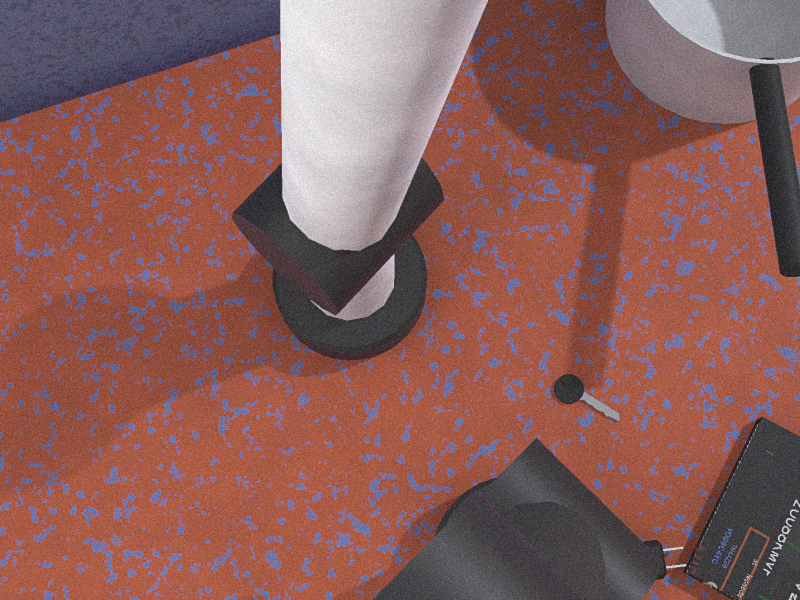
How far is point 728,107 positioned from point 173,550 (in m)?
0.56

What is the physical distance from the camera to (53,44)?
863 millimetres

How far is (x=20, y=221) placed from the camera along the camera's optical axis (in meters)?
0.89

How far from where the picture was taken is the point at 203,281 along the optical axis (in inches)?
34.42

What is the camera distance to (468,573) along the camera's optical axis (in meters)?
0.33

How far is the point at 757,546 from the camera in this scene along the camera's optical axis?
80.8cm

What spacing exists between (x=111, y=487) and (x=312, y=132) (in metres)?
0.48

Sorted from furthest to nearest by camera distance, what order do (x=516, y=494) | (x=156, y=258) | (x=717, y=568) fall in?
1. (x=156, y=258)
2. (x=717, y=568)
3. (x=516, y=494)

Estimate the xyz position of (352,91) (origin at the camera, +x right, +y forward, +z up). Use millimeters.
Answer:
(-17, 383, 74)

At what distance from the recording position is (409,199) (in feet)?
2.17

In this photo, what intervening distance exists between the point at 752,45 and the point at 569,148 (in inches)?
7.29

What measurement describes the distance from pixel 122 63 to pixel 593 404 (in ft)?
1.61

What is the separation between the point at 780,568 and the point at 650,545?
99 mm

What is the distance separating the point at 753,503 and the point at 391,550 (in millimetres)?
277

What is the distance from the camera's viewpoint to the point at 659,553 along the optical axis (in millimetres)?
798

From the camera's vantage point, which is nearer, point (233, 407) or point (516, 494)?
point (516, 494)

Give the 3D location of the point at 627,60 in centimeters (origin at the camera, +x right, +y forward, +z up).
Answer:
(19.1, 90.2, 20.1)

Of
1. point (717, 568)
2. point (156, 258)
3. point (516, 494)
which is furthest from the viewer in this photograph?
point (156, 258)

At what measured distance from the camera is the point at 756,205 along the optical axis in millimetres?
891

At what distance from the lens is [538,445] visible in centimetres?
62.4

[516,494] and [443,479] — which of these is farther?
[443,479]

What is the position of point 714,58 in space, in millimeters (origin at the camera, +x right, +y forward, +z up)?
(236, 807, 181)
